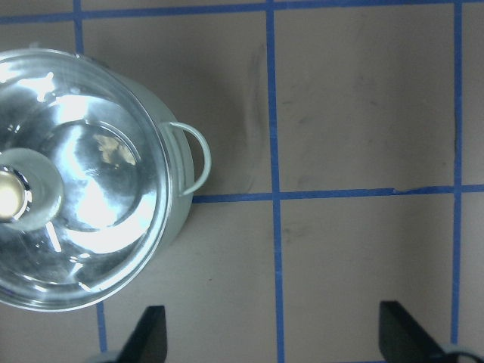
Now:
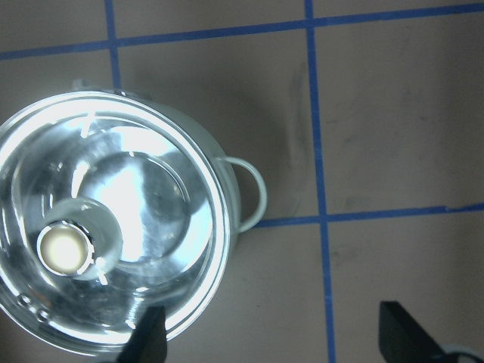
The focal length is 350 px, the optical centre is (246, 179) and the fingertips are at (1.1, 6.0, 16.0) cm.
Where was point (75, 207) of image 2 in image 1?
[19, 157]
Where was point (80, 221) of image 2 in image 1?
[21, 171]
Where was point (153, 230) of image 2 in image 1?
[104, 197]
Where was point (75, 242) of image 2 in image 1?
[14, 189]
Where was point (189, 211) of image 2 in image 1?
[142, 181]
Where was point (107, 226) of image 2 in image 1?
[49, 179]
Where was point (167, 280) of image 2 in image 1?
[114, 250]
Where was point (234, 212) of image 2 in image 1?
[179, 175]
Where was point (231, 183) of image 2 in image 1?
[177, 147]
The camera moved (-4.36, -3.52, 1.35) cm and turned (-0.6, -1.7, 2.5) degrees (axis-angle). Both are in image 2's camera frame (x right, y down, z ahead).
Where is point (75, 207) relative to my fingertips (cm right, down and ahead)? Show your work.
In image 1: (19, 157)
Lens distortion: small
With the camera's turn undone = (19, 157) rotated by (0.6, 1.7, -2.5) degrees = (33, 163)
Disparity in y = 163 - 207 = -44 px
Pixels from centre = 163 - 179 = -16 px
Depth = (focal length * move down - pixels from centre * move ahead) / disparity = (350 * (-3.52) - (-16) * 1.35) / (-44) = (-1232 - (-21.6)) / (-44) = -1210.4 / (-44) = 27.5 cm
Right of the camera = (x - centre x) * depth / focal length = (75 - 246) * 27.5 / 350 = -13.4 cm
Down from the camera = (y - centre y) * depth / focal length = (207 - 179) * 27.5 / 350 = 2.2 cm
Offset = (right, down, depth) - fingertips = (-13.4, 2.2, 27.5) - (1.1, 6.0, 16.0) = (-14.5, -3.8, 11.5) cm
Between the fingers? no
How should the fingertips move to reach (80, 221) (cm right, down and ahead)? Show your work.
In image 1: (21, 171)
Lens distortion: small
With the camera's turn undone = (21, 171) rotated by (0.6, 1.7, -2.5) degrees = (35, 177)
Disparity in x = 35 - 80 = -45 px
Pixels from centre = 35 - 246 = -211 px
Depth = (focal length * move right - pixels from centre * move ahead) / disparity = (350 * (-4.36) - (-211) * 1.35) / (-45) = (-1526 - (-284.85)) / (-45) = -1241.15 / (-45) = 27.6 cm
Right of the camera = (x - centre x) * depth / focal length = (80 - 246) * 27.6 / 350 = -13.1 cm
Down from the camera = (y - centre y) * depth / focal length = (221 - 179) * 27.6 / 350 = 3.3 cm
Offset = (right, down, depth) - fingertips = (-13.1, 3.3, 27.6) - (1.1, 6.0, 16.0) = (-14.2, -2.7, 11.6) cm
Between the fingers? no
